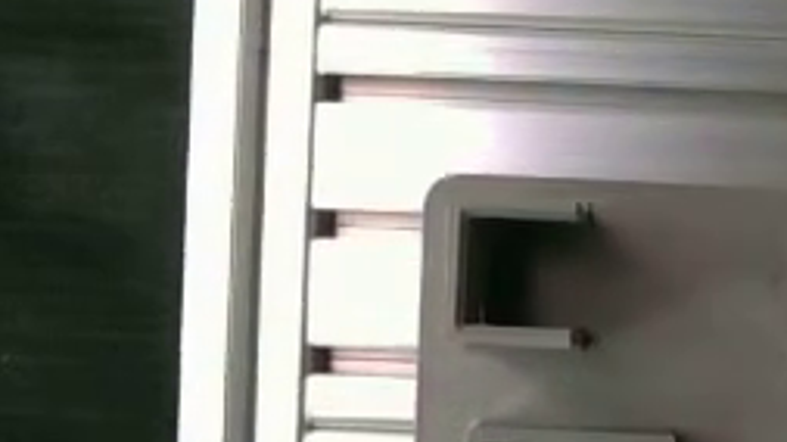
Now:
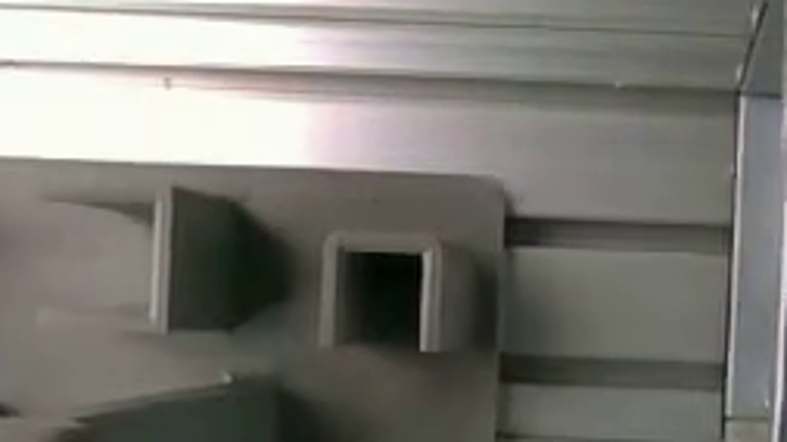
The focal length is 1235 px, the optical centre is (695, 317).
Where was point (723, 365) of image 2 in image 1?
out of view
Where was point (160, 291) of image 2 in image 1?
out of view
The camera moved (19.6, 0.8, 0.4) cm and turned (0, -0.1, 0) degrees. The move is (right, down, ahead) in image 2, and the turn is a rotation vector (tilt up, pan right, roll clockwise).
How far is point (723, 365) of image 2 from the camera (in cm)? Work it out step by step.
Match in image 1: out of view, so can't triangulate
Estimated depth ≈ 36.0 cm
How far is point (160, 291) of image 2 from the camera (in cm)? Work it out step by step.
Match in image 1: out of view, so can't triangulate
Estimated depth ≈ 31.2 cm
